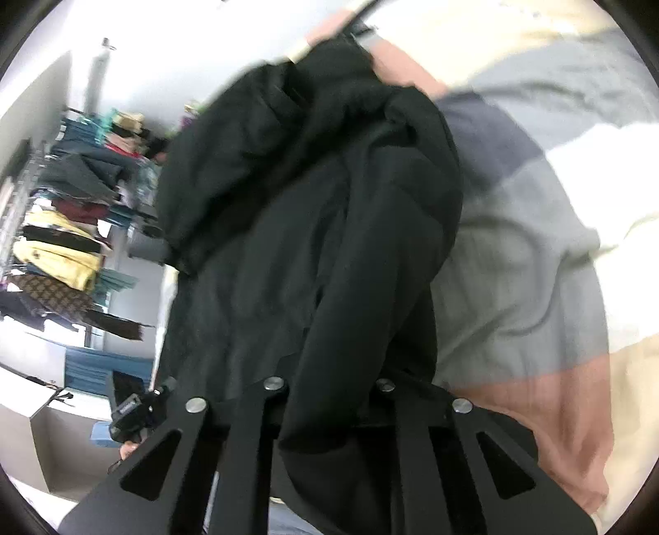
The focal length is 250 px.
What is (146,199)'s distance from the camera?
1.762 m

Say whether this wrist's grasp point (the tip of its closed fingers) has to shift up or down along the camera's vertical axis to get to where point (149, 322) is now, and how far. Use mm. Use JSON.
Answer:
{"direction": "down", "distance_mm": 437}

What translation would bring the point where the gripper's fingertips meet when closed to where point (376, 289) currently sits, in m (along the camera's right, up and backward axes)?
(0.015, 0.031, 0.049)

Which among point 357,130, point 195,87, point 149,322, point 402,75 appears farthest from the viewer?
point 149,322

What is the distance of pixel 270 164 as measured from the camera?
241mm

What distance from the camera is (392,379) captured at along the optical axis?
0.084m

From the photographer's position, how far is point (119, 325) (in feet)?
3.939

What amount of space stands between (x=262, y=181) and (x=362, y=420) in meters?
0.250

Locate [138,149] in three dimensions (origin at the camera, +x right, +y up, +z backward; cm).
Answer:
(-160.1, 104.0, -148.8)

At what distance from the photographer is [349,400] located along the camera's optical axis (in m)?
0.070

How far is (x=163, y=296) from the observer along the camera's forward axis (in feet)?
2.944

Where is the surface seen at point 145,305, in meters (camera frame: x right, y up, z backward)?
(-1.748, -0.314, -1.935)

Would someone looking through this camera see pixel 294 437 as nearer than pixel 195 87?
Yes

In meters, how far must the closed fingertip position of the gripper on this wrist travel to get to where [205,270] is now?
0.284

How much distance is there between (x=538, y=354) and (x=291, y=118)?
27.4 centimetres

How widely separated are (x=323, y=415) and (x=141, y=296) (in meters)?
2.588

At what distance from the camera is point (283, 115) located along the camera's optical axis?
0.696 ft

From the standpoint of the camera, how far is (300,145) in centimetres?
21.9

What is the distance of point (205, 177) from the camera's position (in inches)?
10.74

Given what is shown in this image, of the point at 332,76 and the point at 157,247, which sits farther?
the point at 157,247

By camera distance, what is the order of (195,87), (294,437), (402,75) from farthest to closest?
(195,87) → (402,75) → (294,437)

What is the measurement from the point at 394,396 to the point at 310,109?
24.0 centimetres

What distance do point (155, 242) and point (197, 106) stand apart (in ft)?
3.951

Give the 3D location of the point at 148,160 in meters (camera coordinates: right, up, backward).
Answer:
(-1.559, 0.968, -1.618)

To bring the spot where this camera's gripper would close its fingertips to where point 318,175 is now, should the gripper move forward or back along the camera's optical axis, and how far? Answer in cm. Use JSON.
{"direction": "forward", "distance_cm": 8.8}

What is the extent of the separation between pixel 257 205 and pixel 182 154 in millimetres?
128

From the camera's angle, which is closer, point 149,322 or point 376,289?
point 376,289
